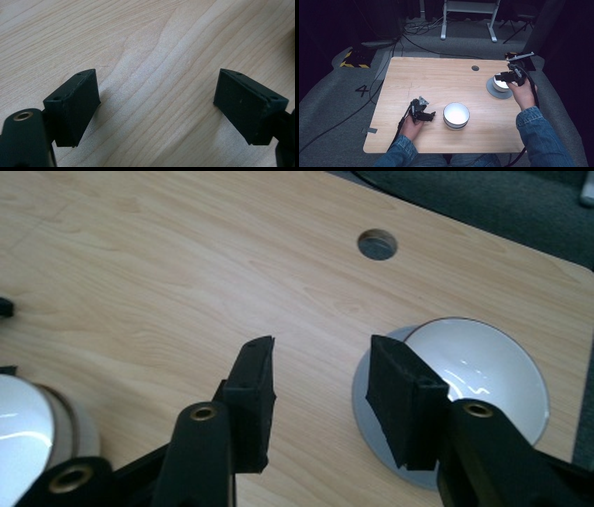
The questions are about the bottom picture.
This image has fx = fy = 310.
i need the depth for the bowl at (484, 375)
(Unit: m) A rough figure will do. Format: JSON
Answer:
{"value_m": 0.23}
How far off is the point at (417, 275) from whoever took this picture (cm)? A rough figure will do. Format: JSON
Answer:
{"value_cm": 36}
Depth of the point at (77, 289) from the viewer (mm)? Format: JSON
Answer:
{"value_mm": 353}
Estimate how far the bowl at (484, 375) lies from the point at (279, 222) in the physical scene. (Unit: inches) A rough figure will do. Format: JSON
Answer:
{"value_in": 11}
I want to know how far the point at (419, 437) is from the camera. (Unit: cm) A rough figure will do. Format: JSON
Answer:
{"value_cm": 7}
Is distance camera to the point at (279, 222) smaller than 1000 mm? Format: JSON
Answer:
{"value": true}
